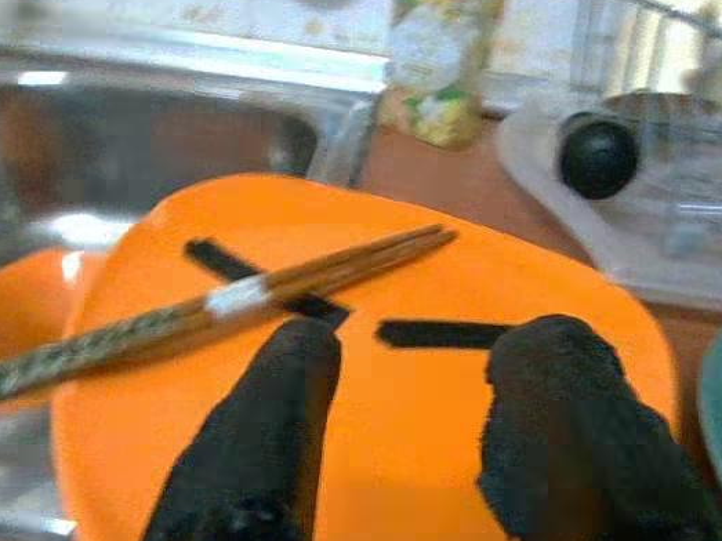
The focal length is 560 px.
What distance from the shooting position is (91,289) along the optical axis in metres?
0.217

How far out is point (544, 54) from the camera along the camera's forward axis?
52.3 centimetres

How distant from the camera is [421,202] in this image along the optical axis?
36.6cm

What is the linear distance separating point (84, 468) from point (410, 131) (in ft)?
1.178

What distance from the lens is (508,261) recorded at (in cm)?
28.0

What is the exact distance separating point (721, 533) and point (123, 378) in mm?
175

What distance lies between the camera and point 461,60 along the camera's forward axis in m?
0.407

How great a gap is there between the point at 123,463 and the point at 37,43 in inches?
21.34

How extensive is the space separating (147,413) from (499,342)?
12.7 cm

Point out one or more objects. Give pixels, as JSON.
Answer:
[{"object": "plate", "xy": [385, 512]}]

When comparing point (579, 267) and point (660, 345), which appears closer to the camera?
point (660, 345)

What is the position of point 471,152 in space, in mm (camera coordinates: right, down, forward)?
(88, -94, 441)

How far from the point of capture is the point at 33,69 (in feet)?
1.688

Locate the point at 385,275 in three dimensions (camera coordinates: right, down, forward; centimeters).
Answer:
(1.2, 0.2, 26.6)

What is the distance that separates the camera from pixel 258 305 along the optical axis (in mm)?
222

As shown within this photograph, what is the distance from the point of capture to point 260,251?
265mm

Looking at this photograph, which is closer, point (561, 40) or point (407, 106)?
point (407, 106)

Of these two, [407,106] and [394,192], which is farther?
[407,106]
